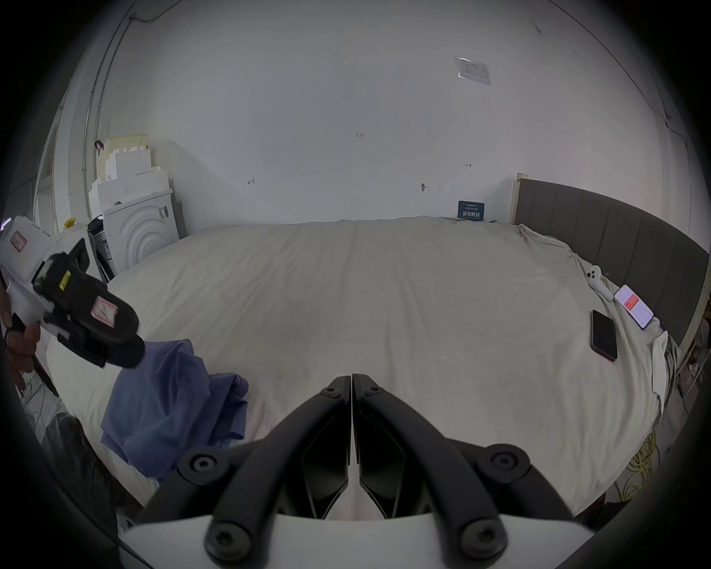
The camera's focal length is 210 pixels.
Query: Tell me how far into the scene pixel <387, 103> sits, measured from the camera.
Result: I'd say 0.817 m.
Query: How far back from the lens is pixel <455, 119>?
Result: About 0.824 m.
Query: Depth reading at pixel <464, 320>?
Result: Maybe 0.322 m.
